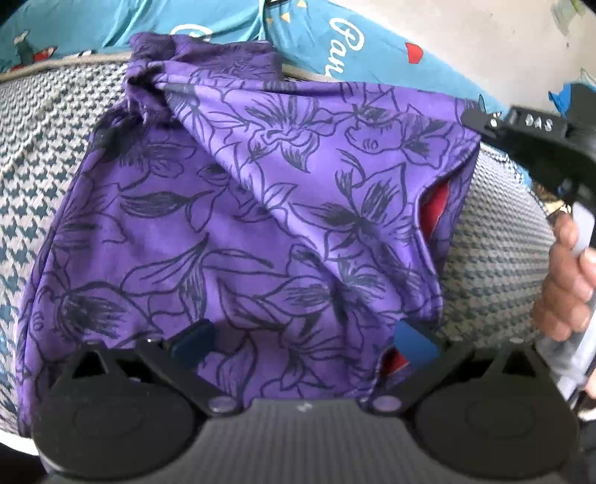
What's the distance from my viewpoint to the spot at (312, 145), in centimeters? 21 cm
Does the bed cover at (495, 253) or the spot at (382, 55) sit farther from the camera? the spot at (382, 55)
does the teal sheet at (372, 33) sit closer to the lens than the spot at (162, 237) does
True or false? false
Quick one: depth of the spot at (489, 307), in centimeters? 26 cm
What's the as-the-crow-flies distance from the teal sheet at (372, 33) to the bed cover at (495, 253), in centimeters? 49 cm
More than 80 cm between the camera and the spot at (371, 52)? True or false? false
